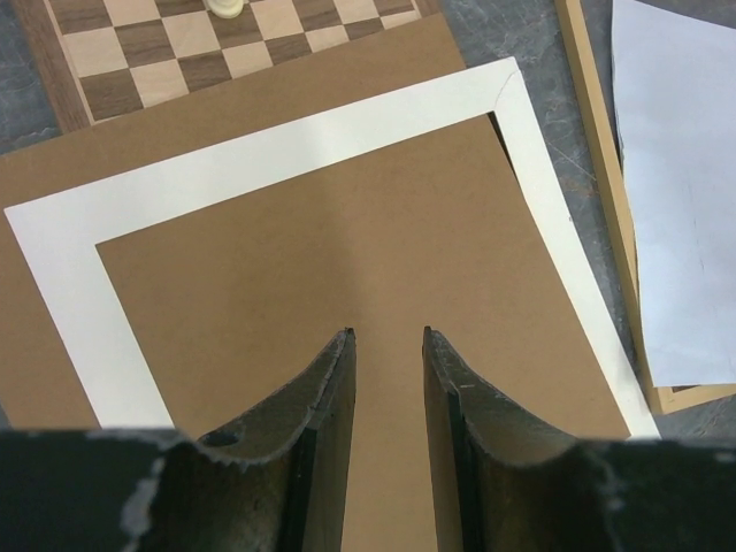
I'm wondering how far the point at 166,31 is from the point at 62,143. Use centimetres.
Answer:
10.2 centimetres
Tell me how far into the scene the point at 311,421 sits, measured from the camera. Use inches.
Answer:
3.2 inches
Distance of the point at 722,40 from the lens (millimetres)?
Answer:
496 millimetres
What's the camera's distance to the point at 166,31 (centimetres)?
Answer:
34.5 centimetres
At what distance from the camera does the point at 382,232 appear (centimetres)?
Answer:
36.5 centimetres
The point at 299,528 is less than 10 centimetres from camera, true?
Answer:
yes
